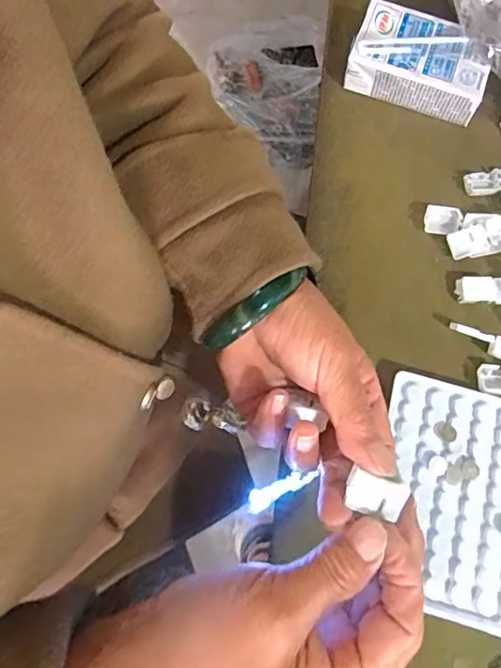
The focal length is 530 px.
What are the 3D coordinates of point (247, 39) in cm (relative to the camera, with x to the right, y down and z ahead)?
(-0.8, -59.4, 97.5)

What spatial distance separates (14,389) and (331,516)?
14.7 cm

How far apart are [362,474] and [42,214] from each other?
182 mm

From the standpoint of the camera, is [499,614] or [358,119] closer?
[499,614]

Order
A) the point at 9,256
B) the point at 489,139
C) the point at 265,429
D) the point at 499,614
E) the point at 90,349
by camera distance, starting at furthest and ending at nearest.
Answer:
the point at 489,139
the point at 499,614
the point at 265,429
the point at 90,349
the point at 9,256

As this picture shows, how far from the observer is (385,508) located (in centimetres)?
25.8

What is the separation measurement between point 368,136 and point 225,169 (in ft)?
0.516

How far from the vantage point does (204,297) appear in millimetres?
287

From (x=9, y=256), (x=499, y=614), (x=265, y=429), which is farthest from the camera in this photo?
(x=499, y=614)

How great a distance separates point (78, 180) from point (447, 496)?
28.4 cm

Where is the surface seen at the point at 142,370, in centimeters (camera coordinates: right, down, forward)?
(-5.1, 1.4, 27.8)

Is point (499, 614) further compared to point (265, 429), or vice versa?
point (499, 614)

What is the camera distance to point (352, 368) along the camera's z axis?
0.268 meters

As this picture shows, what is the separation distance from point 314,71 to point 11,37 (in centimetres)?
89.0

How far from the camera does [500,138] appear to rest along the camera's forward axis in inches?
14.94

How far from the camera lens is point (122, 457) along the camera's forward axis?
305mm

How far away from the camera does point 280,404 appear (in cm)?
27.1

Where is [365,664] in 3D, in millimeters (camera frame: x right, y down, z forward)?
(48, 127, 239)

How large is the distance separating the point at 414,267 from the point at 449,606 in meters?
0.208

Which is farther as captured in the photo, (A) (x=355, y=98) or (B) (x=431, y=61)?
(A) (x=355, y=98)

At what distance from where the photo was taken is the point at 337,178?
0.387 meters

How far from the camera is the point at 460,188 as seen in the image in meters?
0.381

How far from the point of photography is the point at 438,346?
37.3 cm
